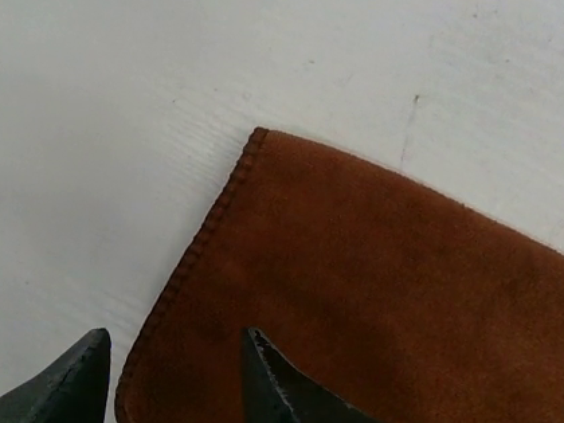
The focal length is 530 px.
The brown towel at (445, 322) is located 9 centimetres from the end effector's fingertips.
